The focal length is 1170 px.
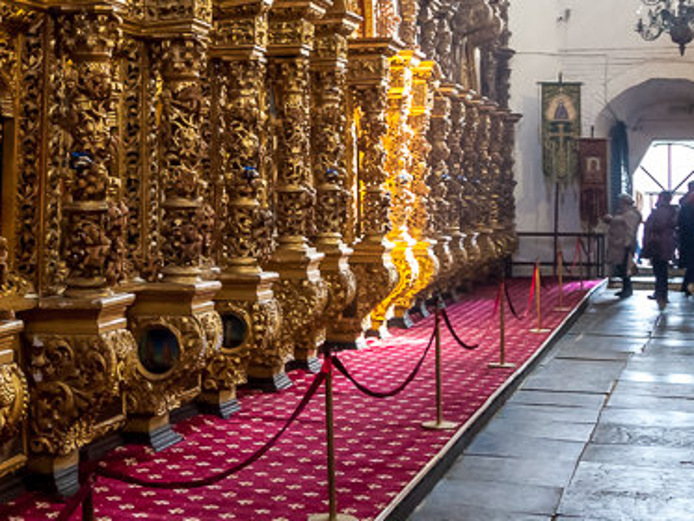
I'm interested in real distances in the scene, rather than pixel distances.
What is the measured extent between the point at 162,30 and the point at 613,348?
8.31 meters

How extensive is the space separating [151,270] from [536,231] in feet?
64.7

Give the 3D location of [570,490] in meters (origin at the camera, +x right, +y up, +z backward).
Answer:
(1.37, -1.42, -7.69)

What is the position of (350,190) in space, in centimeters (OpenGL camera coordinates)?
(2, 81, -1348)

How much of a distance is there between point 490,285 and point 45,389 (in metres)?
17.7

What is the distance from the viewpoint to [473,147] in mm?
21233

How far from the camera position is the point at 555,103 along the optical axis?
27.4 metres

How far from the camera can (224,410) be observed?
959 centimetres

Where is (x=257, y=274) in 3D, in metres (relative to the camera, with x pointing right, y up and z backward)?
(-0.76, -0.11, -9.79)

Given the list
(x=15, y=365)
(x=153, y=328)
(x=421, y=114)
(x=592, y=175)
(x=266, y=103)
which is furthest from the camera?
(x=592, y=175)

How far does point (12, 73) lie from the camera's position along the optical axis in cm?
685

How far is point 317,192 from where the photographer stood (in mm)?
12093

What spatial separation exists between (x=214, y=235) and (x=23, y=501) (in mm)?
3436

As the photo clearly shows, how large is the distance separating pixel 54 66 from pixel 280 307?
4.00 metres

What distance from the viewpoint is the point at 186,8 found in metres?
8.15

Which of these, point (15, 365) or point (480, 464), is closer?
point (15, 365)

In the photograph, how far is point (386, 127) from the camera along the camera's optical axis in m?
14.7

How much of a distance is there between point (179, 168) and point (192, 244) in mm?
562

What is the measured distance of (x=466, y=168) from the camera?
815 inches

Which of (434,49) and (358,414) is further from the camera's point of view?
(434,49)

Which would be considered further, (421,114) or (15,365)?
(421,114)

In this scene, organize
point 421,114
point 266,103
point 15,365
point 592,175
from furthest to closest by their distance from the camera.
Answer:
point 592,175, point 421,114, point 266,103, point 15,365

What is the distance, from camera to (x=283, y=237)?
1091 cm
